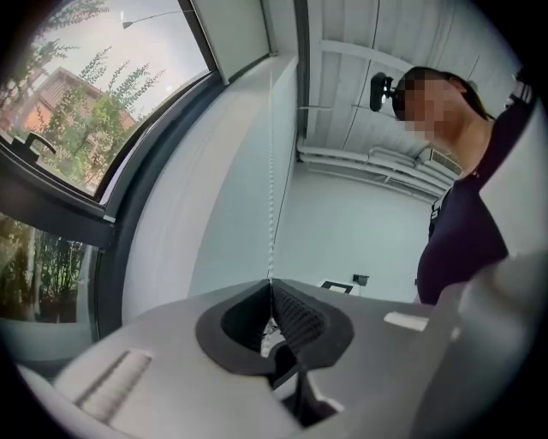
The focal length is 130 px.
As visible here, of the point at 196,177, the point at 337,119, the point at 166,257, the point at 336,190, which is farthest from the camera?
the point at 336,190

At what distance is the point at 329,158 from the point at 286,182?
1120 millimetres

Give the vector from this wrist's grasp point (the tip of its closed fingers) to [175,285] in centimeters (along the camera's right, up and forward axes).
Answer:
(-17.2, -6.5, 6.8)

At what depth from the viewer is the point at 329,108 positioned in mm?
1183

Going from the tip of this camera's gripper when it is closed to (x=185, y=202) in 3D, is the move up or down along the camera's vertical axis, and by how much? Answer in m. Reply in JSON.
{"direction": "up", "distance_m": 0.082}

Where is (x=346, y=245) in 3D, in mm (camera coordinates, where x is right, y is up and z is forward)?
(1027, -381, 1582)

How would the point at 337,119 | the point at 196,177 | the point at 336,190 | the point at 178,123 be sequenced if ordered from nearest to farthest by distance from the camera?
the point at 196,177, the point at 178,123, the point at 337,119, the point at 336,190

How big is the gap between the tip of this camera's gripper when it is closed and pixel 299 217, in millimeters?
1722

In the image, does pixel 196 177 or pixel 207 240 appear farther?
pixel 196 177

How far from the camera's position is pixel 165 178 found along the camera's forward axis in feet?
0.87

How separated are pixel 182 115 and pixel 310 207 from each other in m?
1.75

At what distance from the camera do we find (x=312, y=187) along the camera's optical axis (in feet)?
6.29

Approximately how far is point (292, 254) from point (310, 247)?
0.25 meters

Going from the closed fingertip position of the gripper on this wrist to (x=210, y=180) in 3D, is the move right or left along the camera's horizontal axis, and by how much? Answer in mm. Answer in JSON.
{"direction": "left", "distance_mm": 124}

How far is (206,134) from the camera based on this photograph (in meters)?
0.29

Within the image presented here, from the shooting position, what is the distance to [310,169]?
1.96 meters

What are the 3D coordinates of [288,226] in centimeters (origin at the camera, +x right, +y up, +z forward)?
(25.5, -12.7, 175.7)

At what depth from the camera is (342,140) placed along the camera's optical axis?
1.61 metres

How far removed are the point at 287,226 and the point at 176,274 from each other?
63.94 inches

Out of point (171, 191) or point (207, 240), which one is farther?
point (171, 191)

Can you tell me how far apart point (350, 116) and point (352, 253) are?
1.79m

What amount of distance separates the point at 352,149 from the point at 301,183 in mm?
991

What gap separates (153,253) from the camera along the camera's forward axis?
0.675 feet

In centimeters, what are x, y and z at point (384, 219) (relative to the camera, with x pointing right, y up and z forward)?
(176.7, -2.4, 161.5)

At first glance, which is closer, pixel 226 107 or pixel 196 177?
pixel 196 177

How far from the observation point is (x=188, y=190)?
9.22 inches

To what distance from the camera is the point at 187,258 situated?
0.19 m
